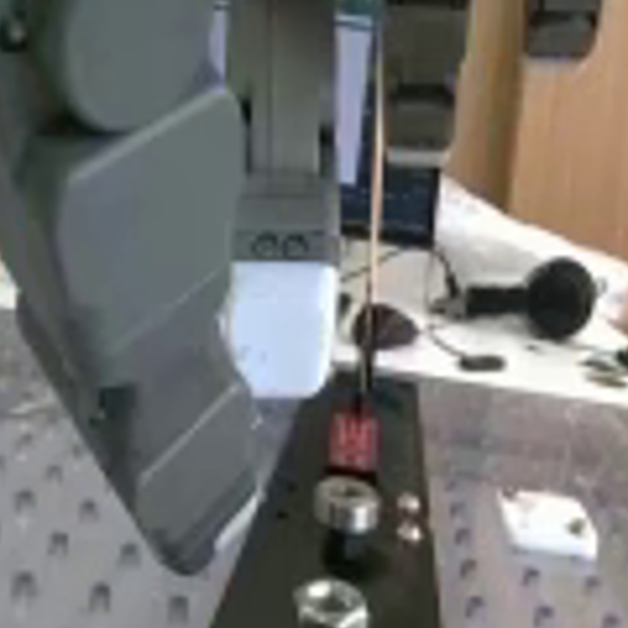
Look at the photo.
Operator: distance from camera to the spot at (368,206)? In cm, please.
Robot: 115.5 cm
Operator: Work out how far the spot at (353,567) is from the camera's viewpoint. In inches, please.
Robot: 9.8 in
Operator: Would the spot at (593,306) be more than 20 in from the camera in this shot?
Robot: yes
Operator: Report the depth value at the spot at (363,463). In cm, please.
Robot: 31.3 cm
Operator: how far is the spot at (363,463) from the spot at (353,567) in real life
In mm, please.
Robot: 67 mm
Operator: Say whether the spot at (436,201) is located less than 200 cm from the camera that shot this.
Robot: yes
